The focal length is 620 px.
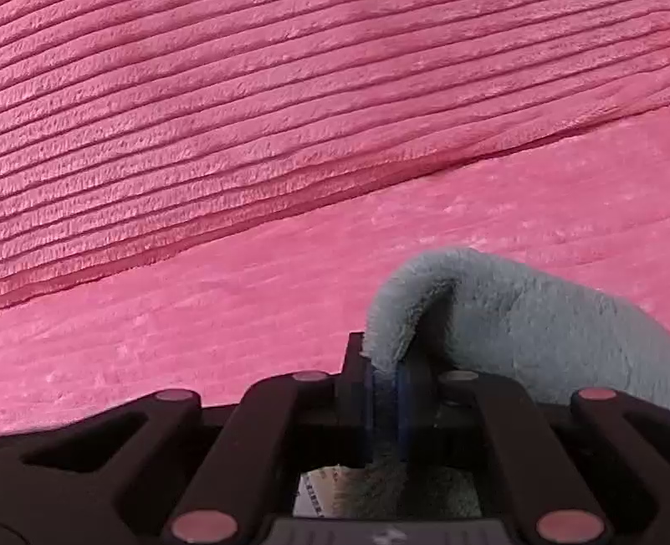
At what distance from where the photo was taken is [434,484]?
4.07 inches

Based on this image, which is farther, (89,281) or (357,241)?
(89,281)

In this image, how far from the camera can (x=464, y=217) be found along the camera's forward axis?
0.414 meters

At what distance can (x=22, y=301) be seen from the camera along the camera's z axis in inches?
21.04

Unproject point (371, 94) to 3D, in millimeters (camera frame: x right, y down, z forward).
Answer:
(28, -139, 473)

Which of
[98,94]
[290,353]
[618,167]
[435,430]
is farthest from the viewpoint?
[98,94]

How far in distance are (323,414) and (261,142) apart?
40.8 centimetres

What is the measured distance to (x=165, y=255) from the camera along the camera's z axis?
1.693 feet

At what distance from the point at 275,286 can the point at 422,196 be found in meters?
0.136

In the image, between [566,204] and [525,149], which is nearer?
[566,204]

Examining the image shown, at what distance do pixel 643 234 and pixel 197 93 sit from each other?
1.127ft

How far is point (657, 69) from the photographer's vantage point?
1.563 feet

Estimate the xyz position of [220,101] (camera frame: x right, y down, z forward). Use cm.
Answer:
(-9.2, -13.3, 47.4)

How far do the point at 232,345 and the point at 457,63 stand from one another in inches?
11.13

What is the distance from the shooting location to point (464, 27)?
467mm

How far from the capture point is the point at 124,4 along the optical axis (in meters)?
0.451

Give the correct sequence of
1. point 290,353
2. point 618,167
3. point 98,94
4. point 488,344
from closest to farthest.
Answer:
point 488,344, point 290,353, point 618,167, point 98,94

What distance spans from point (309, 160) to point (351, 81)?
7.0cm

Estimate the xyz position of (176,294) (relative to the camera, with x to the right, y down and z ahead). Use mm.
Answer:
(-118, 17, 452)

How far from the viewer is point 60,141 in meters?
0.479

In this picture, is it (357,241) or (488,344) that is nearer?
(488,344)

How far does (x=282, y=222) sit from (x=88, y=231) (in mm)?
168

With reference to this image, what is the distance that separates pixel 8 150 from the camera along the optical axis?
481 millimetres
